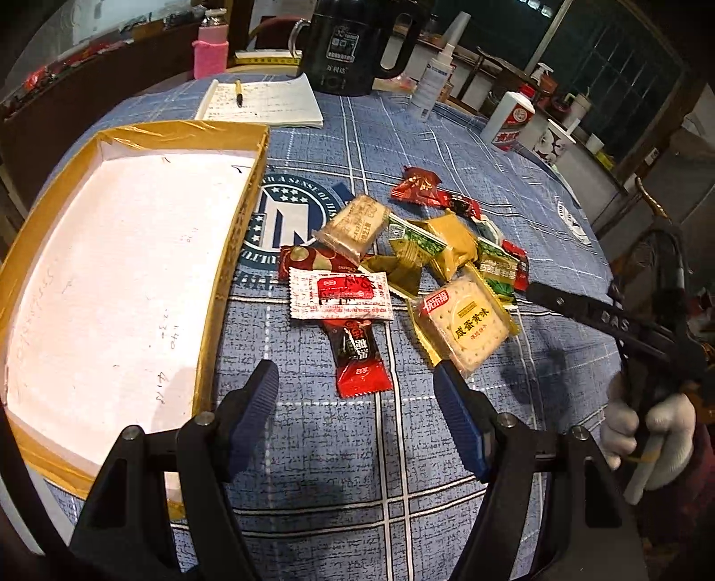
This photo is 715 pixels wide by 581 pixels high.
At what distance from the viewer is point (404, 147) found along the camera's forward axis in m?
0.352

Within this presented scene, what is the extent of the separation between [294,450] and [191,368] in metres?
0.079

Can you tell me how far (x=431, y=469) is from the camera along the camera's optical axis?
154mm

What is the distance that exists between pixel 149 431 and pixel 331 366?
128 mm

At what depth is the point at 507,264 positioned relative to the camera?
23.5 cm

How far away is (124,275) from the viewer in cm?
15.4

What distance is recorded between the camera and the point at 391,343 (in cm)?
19.5

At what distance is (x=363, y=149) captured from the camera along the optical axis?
317 mm

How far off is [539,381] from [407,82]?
0.789 meters

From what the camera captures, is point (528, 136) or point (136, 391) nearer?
point (136, 391)

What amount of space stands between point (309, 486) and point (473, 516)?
0.126 m

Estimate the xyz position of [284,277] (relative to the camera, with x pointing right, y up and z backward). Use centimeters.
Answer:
(-5.0, 1.2, -19.1)

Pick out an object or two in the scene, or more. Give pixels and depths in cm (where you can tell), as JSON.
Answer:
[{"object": "empty gold-edged tray", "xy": [241, 214], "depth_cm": 17.1}, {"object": "white-red packet", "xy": [340, 294], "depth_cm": 18.5}, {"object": "yellow cracker pack", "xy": [464, 322], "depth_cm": 19.8}, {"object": "black kettle", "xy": [352, 48]}, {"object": "red-black bar", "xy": [357, 357], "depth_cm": 17.0}, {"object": "pink bottle", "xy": [209, 56]}]

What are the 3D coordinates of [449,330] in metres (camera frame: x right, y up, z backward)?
(0.069, -0.026, -0.191)

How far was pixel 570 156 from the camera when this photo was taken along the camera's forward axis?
3.511 ft

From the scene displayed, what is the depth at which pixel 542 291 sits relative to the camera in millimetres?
185

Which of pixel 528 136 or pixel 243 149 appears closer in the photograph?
pixel 243 149

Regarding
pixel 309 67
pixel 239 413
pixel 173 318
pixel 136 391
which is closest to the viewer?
pixel 239 413
